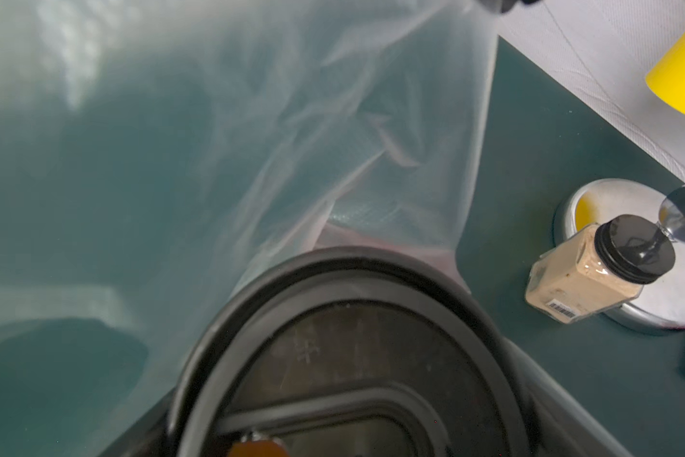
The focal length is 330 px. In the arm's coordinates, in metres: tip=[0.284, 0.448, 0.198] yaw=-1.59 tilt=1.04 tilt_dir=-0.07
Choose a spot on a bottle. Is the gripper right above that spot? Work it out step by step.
Bottle: pixel (592, 274)
Spot straight below the gripper: (329, 424)
Error right in the image ~ 0.185 m
Error up in the image ~ 0.086 m
Image right, in the arm's axes = (cos(yaw), sin(yaw)) = (cos(-1.59), sin(-1.59)) = (-0.019, -1.000)
Image up, in the arm's axes = (-sin(yaw), cos(yaw)) = (1.000, -0.019)
Move = error right * image right + error up * image up = 0.185 * (-0.019, -1.000) + 0.086 * (1.000, -0.019) = (0.082, -0.187) m
New position = tip + move = (0.284, 0.448) + (0.082, -0.187) = (0.366, 0.261) m
Length of the move = sqrt(0.082**2 + (-0.187)**2) = 0.204 m
Lined up (within 0.02 m)? 0.204 >= 0.02, so no
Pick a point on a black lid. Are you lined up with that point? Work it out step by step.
Black lid: pixel (634, 246)
Spot straight below the gripper: (329, 424)
Error right in the image ~ 0.196 m
Error up in the image ~ 0.092 m
Image right, in the arm's axes = (cos(yaw), sin(yaw)) = (cos(-1.59), sin(-1.59)) = (-0.019, -1.000)
Image up, in the arm's axes = (-sin(yaw), cos(yaw)) = (1.000, -0.019)
Move = error right * image right + error up * image up = 0.196 * (-0.019, -1.000) + 0.092 * (1.000, -0.019) = (0.088, -0.198) m
New position = tip + move = (0.284, 0.448) + (0.088, -0.198) = (0.372, 0.250) m
Length of the move = sqrt(0.088**2 + (-0.198)**2) = 0.217 m
Lined up (within 0.02 m)? 0.217 >= 0.02, so no
